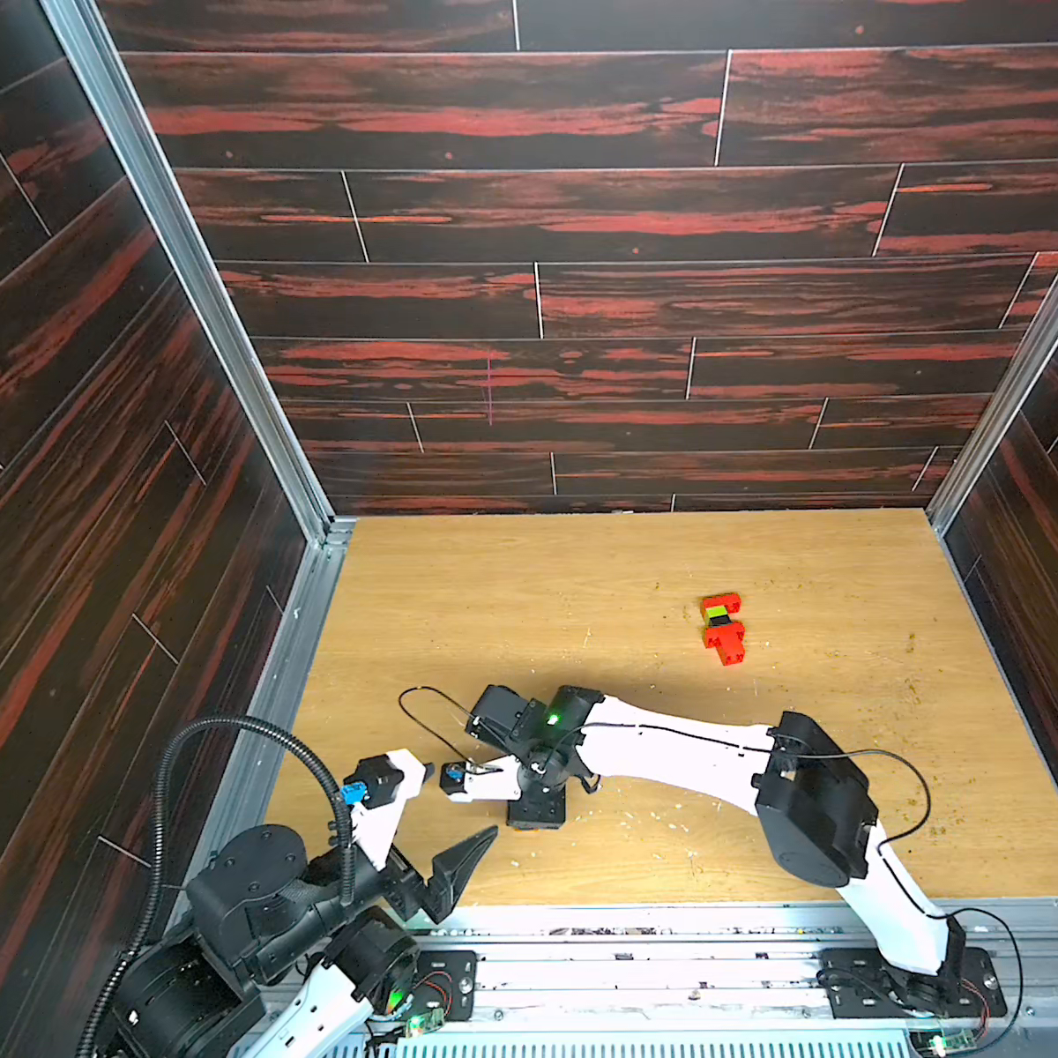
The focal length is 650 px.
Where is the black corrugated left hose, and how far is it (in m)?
(286, 744), 0.477 m
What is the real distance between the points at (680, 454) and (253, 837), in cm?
88.0
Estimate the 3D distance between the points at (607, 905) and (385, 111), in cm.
98.6
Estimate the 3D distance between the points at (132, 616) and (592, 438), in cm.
70.4
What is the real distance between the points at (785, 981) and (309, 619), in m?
0.899
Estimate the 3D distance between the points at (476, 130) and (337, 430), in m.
0.528
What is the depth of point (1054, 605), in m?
0.939
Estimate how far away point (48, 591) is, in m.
0.652
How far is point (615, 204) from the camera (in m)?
0.805
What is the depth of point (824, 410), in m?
1.064
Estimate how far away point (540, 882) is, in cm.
83.2
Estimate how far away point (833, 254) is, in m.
0.854
